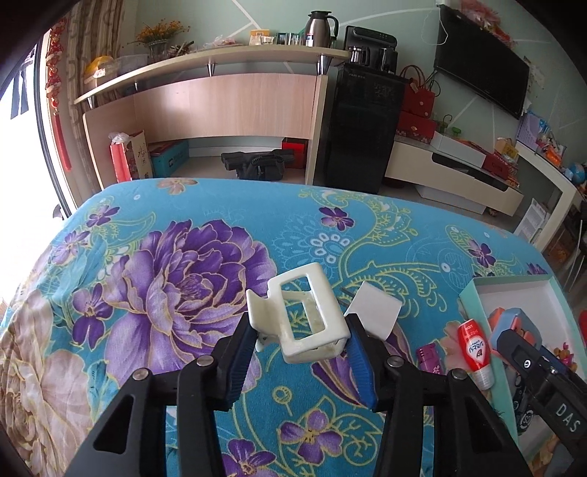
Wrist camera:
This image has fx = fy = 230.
For someone being photographed and looking back at this camera, is the purple lighter on their left or right?
left
In a photo editor, should I drag the white clip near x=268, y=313 left or right to bring it horizontally closer to the purple lighter?
right
Is a leftward sweep from the image centre the one that risks meeting the teal floral cloth near x=143, y=279?
yes
